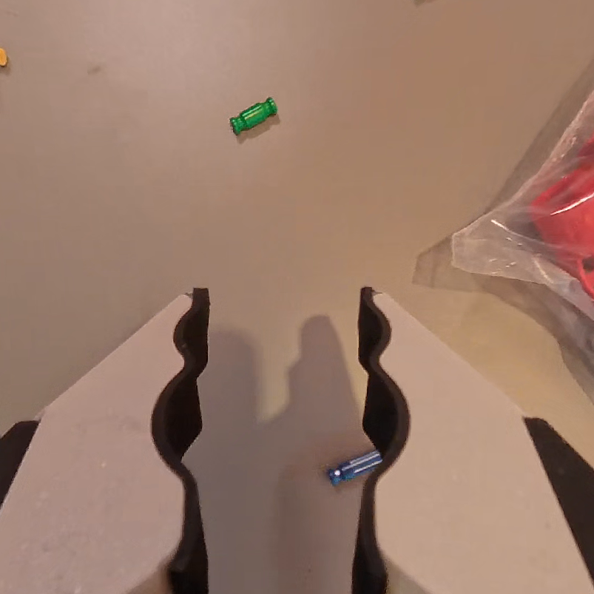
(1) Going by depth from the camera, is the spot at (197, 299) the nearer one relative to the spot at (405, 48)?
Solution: Yes
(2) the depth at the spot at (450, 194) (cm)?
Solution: 22.3
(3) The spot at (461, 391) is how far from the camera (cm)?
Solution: 9.8
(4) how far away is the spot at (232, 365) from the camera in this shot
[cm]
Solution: 21.4
